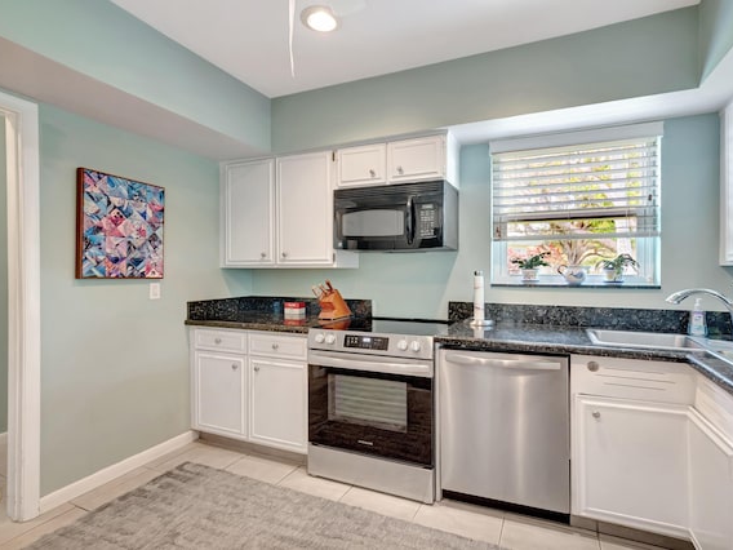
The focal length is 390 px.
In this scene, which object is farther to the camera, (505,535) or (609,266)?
(609,266)

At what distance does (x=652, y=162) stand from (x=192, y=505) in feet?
10.8

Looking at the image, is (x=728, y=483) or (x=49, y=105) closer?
(x=728, y=483)

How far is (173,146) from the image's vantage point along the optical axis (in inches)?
113

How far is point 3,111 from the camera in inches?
79.4

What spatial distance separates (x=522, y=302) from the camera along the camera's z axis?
2.57 m

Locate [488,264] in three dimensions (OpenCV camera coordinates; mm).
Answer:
(848, -77, 2677)

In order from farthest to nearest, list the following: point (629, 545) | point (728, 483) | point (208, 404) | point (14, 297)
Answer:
point (208, 404) > point (14, 297) > point (629, 545) > point (728, 483)

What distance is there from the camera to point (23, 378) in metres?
2.08

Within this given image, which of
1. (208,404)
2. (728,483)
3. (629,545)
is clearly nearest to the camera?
(728,483)

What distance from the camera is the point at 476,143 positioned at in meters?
2.70

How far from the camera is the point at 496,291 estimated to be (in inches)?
104

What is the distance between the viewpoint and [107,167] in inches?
97.6

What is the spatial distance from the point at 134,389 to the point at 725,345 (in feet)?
11.2

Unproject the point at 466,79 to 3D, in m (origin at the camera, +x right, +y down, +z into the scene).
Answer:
(0.60, -1.16, 2.30)

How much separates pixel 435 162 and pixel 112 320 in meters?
2.24

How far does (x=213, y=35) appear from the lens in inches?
86.2

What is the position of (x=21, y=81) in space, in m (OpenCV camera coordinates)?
(-1.62, -0.91, 1.93)

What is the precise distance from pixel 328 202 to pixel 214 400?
165 centimetres

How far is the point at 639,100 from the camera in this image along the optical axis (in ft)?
6.46

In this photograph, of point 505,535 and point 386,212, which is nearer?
point 505,535

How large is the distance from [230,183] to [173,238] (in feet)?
2.10

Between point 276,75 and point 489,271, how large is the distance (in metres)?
1.93
